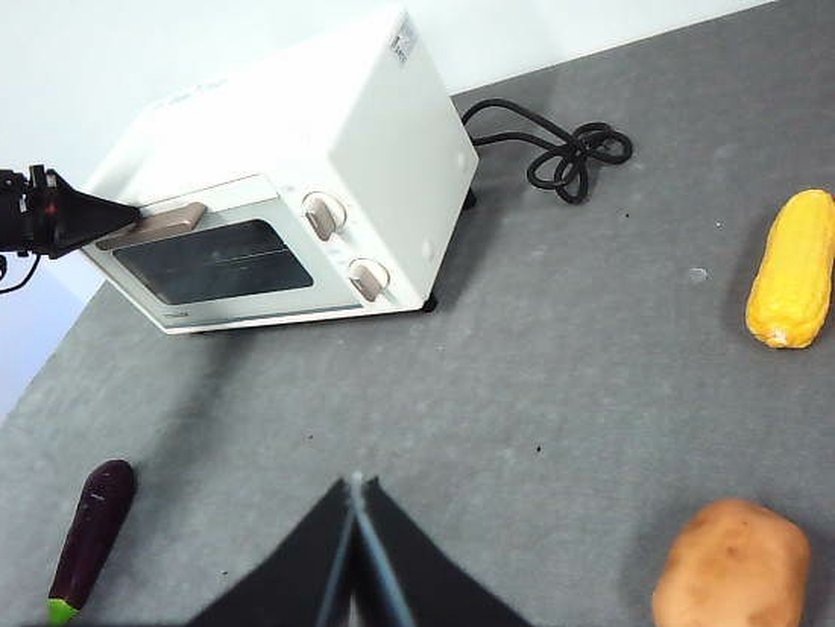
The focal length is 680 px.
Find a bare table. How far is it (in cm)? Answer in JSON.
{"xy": [532, 393], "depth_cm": 52.5}
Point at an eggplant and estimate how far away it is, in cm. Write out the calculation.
Position in the image: (93, 524)
Endpoints: (65, 534), (110, 550)
Span in the image = √((110 - 65)² + (550 - 534)²) = 48 px
Actual span ≈ 4.3 cm
Distance = focal length · actual span / span in the image = 680 · 4.3 / 48 = 60.9 cm
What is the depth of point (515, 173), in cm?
71.0
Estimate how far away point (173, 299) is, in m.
0.757
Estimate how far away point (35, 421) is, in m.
0.894
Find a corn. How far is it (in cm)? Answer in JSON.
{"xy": [791, 270], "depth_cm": 43.7}
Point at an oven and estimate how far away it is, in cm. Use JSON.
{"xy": [304, 182], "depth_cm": 52.7}
